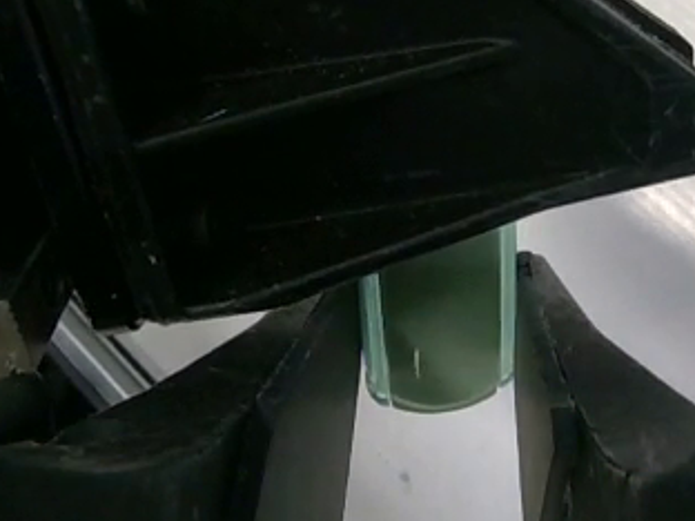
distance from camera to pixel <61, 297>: 10.7 cm
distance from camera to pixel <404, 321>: 13.8 cm
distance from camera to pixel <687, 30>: 32.7 cm
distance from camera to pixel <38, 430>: 40.7 cm
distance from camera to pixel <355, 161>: 11.1 cm
